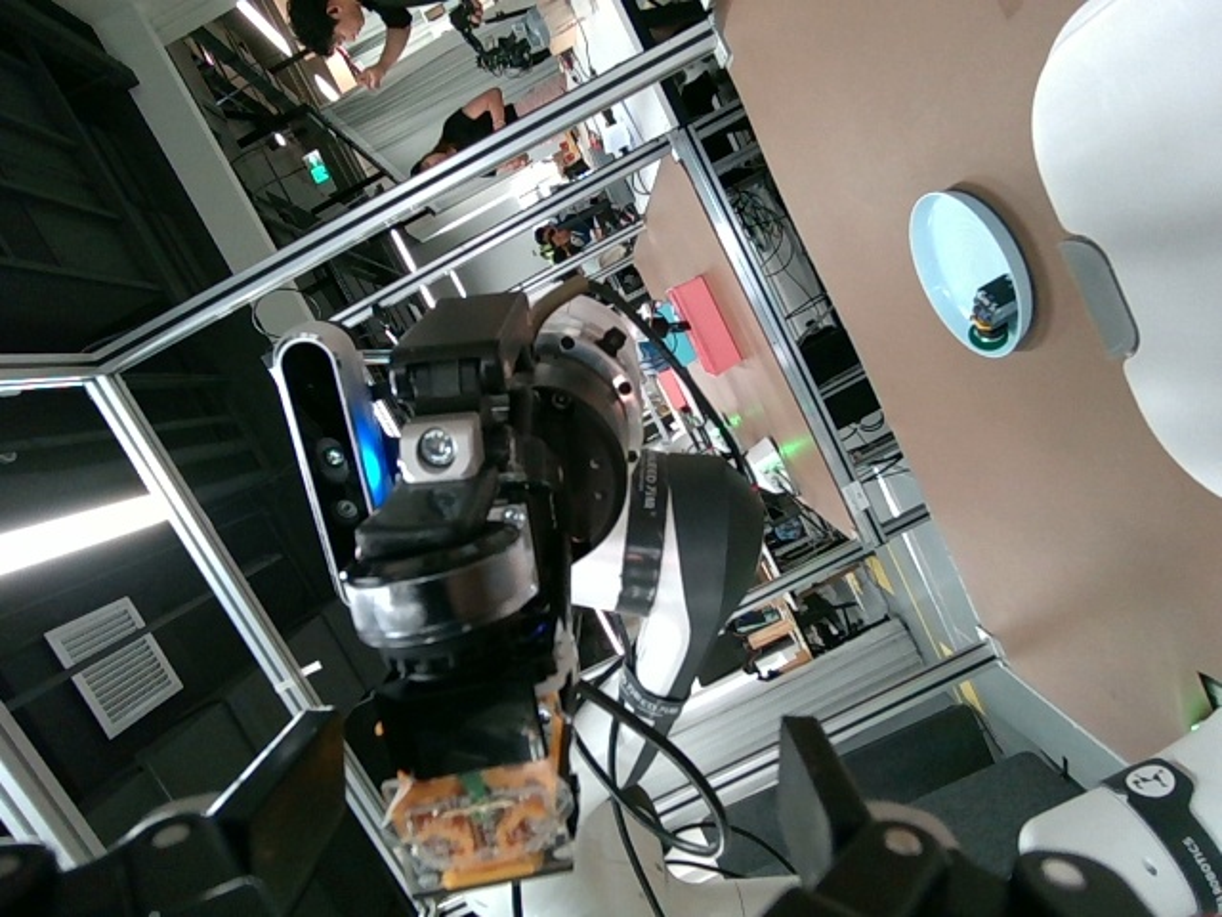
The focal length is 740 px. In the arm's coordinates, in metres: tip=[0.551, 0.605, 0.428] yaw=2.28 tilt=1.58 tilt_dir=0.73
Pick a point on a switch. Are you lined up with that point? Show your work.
Switch: pixel (476, 812)
Going straight down, the gripper lands: right of the image
Offset right in the image ≈ 0.023 m, after correcting for the viewing angle (in raw pixels, the point is left of the landing spot)
Offset up in the image ≈ -0.029 m
Image right, in the arm's axes = (cos(yaw), sin(yaw)) = (cos(2.28), sin(2.28)) = (-0.651, 0.759)
Image up, in the arm's axes = (-sin(yaw), cos(yaw)) = (-0.759, -0.651)
Move = offset right × image right + offset up × image up = 0.023 × (-0.651, 0.759) + (-0.029) × (-0.759, -0.651) = (0.007, 0.036) m
Target = tip + move = (0.551, 0.605) + (0.007, 0.036) = (0.558, 0.641) m
Length of the move = √(0.007² + 0.036²) = 0.037 m
Lined up (within 0.02 m)? 0.037 ≥ 0.02, so no
